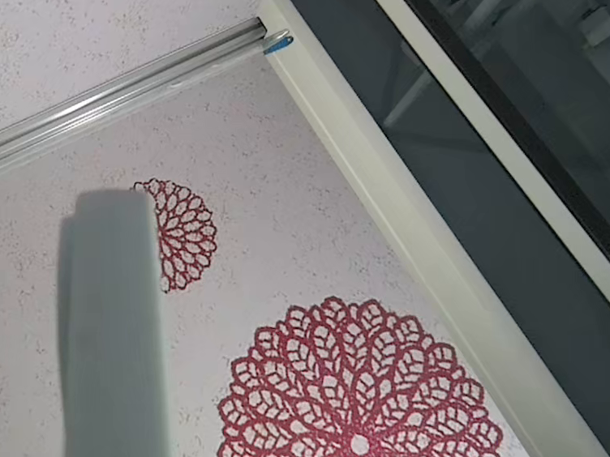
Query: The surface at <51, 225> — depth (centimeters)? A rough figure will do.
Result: About 74 centimeters.
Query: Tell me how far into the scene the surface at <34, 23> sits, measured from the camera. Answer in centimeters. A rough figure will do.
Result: About 61 centimeters.
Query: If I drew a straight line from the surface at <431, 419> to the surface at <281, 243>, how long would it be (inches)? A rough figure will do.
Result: About 12 inches.
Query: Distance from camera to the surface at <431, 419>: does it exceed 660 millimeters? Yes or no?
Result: Yes.
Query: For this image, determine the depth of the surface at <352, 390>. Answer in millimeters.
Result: About 812 millimeters.
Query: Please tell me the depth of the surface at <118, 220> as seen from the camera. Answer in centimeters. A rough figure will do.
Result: About 8 centimeters.
